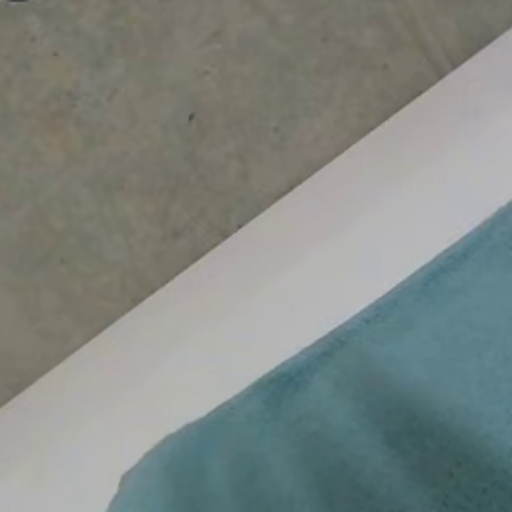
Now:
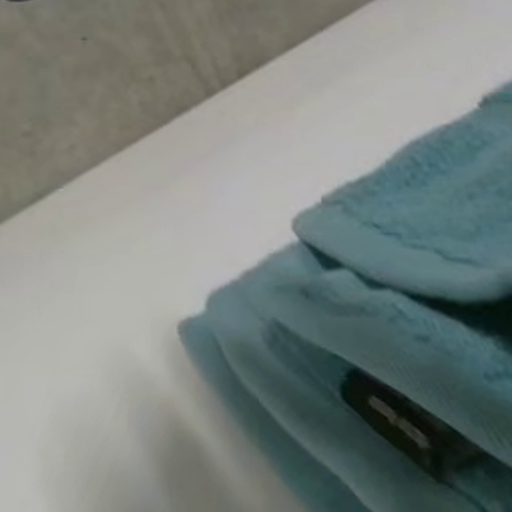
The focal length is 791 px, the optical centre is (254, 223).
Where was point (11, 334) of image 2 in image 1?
[303, 302]
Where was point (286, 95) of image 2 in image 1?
out of view
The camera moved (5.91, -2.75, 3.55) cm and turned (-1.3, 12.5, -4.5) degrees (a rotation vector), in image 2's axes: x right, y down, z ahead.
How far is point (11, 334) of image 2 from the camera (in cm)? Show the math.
In image 1: (303, 302)
Lens distortion: small
Without the rotation = (303, 302) rotated by (1.3, -12.5, 4.5) degrees = (124, 281)
Parallax in x = 124 - 11 = 113 px
Pixels from centre = 124 - 254 = -130 px
Depth = (focal length * move right - pixels from centre * move ahead) / parallax = (791 * 5.91 - (-130) * 3.55) / 113 = (4674.81 - (-461.5)) / 113 = 5136.31 / 113 = 45.5 cm
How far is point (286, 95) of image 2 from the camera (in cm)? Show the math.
In image 1: out of view, so can't triangulate
Estimated depth ≈ 60.6 cm
